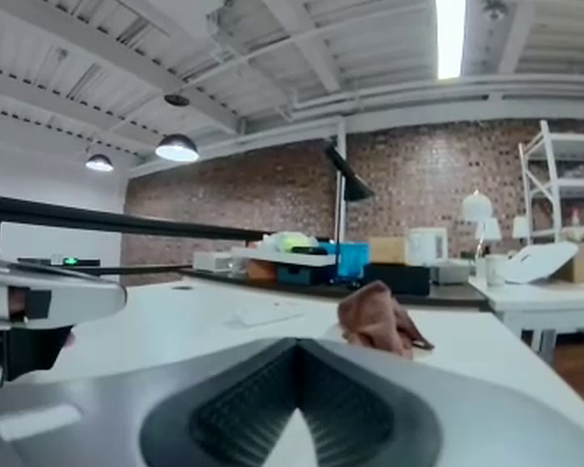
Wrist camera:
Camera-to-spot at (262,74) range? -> Its depth is about 2.42 m.
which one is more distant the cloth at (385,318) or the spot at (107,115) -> The farther one is the spot at (107,115).
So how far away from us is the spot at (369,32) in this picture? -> About 1.95 m from the camera.
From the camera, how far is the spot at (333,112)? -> Depth: 3.03 m.
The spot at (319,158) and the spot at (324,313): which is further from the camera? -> The spot at (319,158) is the more distant one.
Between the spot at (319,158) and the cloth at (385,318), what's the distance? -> The distance is about 3.14 m.
